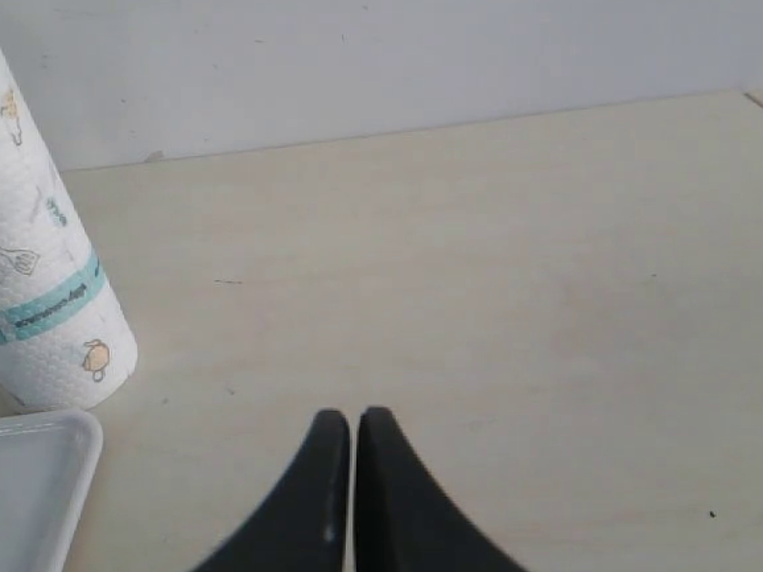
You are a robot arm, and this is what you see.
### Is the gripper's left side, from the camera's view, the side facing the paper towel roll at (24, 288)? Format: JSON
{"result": "yes"}

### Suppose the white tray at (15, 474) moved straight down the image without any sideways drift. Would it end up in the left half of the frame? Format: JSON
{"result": "yes"}

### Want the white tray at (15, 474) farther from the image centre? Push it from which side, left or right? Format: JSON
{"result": "right"}

